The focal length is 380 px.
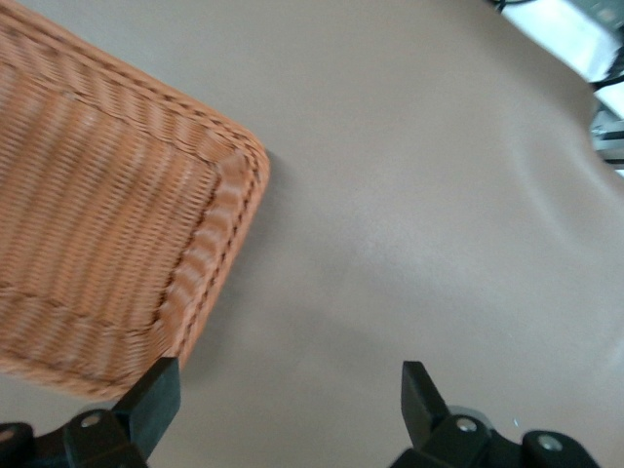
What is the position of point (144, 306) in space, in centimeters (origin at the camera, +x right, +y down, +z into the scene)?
(-15.6, 6.3, 34.6)

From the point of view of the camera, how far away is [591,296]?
1.494 feet

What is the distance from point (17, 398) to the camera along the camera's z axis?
13.74 inches

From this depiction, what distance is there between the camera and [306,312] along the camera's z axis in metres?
0.39

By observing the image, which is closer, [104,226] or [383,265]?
[104,226]

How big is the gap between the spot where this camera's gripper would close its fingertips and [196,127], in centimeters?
21.0

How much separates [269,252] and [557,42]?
0.37m

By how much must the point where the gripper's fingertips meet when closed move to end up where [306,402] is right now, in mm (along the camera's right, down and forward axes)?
(1, 115, 243)

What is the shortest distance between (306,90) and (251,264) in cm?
17.3

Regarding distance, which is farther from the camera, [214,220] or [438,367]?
[438,367]

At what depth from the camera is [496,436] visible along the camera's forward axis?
0.11m

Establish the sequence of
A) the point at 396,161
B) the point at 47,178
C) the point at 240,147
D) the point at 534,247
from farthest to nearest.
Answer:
the point at 534,247, the point at 396,161, the point at 47,178, the point at 240,147

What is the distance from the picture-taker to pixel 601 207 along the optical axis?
0.43 m

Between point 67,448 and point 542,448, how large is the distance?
120 millimetres

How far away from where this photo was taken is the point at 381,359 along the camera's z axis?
41.5 centimetres

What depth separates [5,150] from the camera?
305 mm

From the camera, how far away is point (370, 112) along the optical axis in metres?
0.36

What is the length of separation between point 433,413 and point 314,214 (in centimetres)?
27.1

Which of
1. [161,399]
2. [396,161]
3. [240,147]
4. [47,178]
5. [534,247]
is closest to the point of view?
[161,399]

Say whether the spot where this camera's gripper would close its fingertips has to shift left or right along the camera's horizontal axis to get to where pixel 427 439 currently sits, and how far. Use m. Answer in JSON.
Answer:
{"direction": "right", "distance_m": 0.044}

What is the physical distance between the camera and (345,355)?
0.41 metres

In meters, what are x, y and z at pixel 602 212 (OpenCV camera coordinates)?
(0.334, -0.030, 0.436)

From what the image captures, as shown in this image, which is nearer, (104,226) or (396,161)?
(104,226)

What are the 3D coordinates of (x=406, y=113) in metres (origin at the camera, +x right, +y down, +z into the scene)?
(0.089, -0.123, 0.370)

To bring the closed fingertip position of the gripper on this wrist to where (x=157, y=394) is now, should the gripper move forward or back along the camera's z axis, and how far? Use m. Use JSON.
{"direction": "back", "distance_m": 0.034}

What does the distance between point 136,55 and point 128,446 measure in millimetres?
322

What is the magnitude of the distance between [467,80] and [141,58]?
305 millimetres
